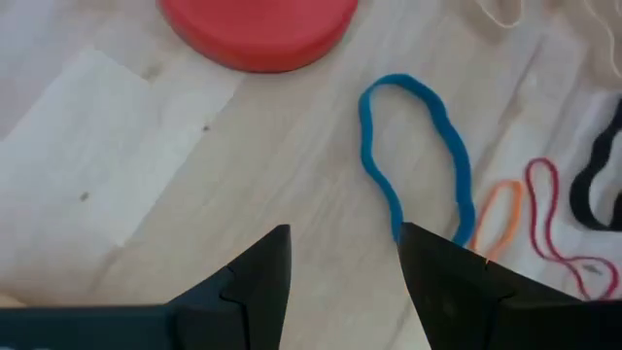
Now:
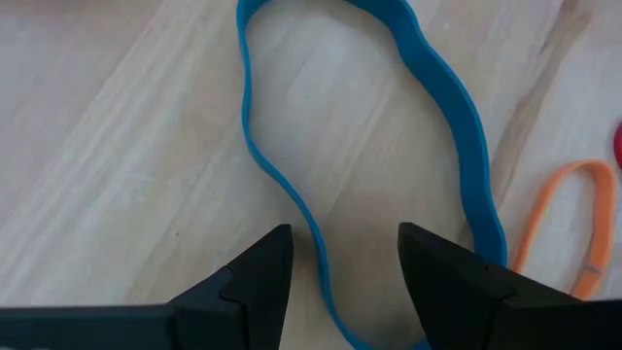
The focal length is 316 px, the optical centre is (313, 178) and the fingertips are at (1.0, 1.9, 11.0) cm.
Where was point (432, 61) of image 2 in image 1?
[448, 125]
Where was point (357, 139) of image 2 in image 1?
[410, 162]
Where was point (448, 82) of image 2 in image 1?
[454, 137]
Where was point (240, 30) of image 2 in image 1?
[364, 101]
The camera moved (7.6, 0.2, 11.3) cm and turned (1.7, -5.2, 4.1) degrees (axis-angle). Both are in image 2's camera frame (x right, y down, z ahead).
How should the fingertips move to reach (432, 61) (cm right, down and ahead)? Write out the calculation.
Match in image 1: (448, 125)
Lens distortion: small
Corrected for the turn = (448, 125) rotated by (-1.7, 5.2, -4.1) degrees = (479, 122)
Disparity in y = 122 − 61 = 61 px
Pixels from centre = 122 − 178 = -56 px
Depth = (focal length × move down − pixels from centre × move ahead) ÷ disparity = (316 × 0.2 − (-56) × 11.3) ÷ 61 = (63.2 − (-632.8)) ÷ 61 = 696 ÷ 61 = 11.4 cm
Right of the camera = (x − centre x) × depth ÷ focal length = (432 − 313) × 11.4 ÷ 316 = 4.3 cm
Down from the camera = (y − centre y) × depth ÷ focal length = (61 − 178) × 11.4 ÷ 316 = -4.2 cm
From the fingertips = (right, down, depth) − fingertips = (4.3, -4.2, 11.4) − (1.0, 1.9, 11.0) = (3.3, -6.1, 0.4) cm
Would closing now pinch that exact spot? no
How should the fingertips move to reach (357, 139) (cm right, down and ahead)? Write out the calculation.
Match in image 1: (410, 162)
Lens distortion: small
Corrected for the turn = (410, 162) rotated by (-1.7, 5.2, -4.1) degrees = (441, 163)
Disparity in x = 441 − 357 = 84 px
Pixels from centre = 441 − 313 = 128 px
Depth = (focal length × move right − pixels from centre × move ahead) ÷ disparity = (316 × 7.6 − 128 × 11.3) ÷ 84 = (2401.6 − 1446.4) ÷ 84 = 955.2 ÷ 84 = 11.4 cm
Right of the camera = (x − centre x) × depth ÷ focal length = (357 − 313) × 11.4 ÷ 316 = 1.6 cm
Down from the camera = (y − centre y) × depth ÷ focal length = (139 − 178) × 11.4 ÷ 316 = -1.4 cm
From the fingertips = (right, down, depth) − fingertips = (1.6, -1.4, 11.4) − (1.0, 1.9, 11.0) = (0.6, -3.3, 0.4) cm
Would closing now pinch that exact spot? no
